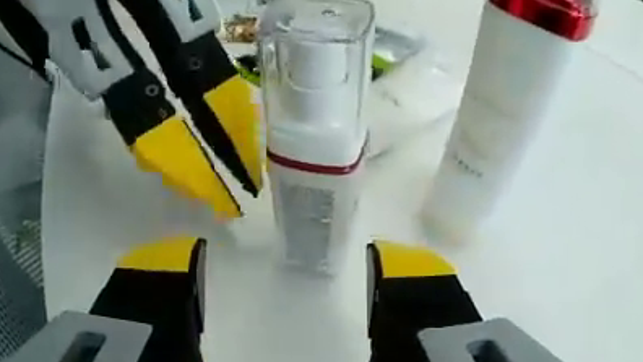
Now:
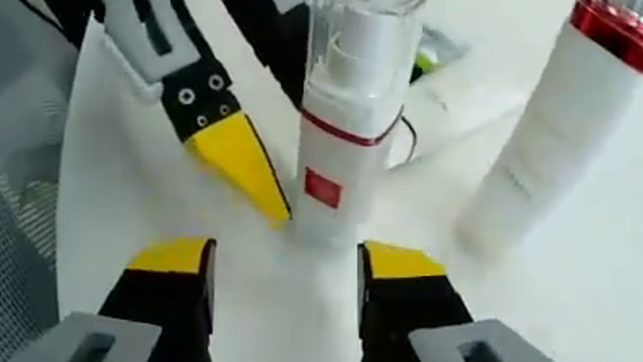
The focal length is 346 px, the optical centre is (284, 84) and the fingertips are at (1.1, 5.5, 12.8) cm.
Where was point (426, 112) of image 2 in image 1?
[381, 111]
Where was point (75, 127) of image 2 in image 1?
[52, 157]
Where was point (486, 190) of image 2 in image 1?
[440, 176]
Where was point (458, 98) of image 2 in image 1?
[414, 92]
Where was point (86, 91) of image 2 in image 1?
[58, 123]
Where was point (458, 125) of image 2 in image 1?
[417, 117]
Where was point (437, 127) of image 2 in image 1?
[395, 123]
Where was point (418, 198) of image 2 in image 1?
[381, 192]
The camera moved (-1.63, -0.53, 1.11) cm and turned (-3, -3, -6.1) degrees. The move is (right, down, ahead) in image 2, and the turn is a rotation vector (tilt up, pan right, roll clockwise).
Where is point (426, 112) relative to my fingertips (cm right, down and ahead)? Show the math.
Same point in image 1: (381, 111)
Lens distortion: too large to triangulate
Depth ~ 18.5 cm
Right of the camera ~ 8.0 cm
Down from the camera ~ 1.6 cm
From the fingertips = (right, down, depth) - fingertips = (8.0, 1.6, 18.5) - (1.1, 5.5, 12.8) = (6.9, -3.9, 5.7) cm
Would the fingertips close on that exact spot? no
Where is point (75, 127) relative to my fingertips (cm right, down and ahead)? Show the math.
Same point in image 1: (52, 157)
Lens distortion: too large to triangulate
Depth ~ 21.4 cm
Right of the camera ~ -15.0 cm
Down from the camera ~ 3.1 cm
From the fingertips = (right, down, depth) - fingertips = (-15.0, 3.1, 21.4) - (1.1, 5.5, 12.8) = (-16.1, -2.4, 8.6) cm
Would the fingertips close on that exact spot? no
